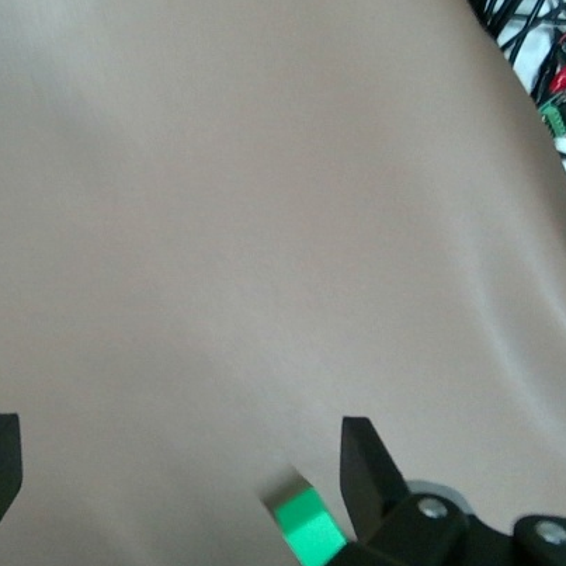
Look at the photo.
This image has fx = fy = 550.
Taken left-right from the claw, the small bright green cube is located 79 mm right.
